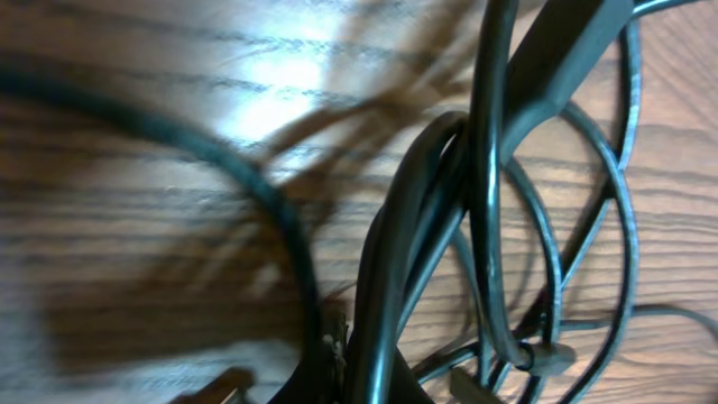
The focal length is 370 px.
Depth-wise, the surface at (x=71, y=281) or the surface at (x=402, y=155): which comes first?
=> the surface at (x=71, y=281)
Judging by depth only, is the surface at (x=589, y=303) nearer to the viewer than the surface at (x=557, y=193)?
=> no
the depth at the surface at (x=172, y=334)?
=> ~0.081m
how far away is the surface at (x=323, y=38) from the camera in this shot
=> ~0.077m
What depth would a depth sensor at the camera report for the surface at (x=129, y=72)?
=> ~0.064m
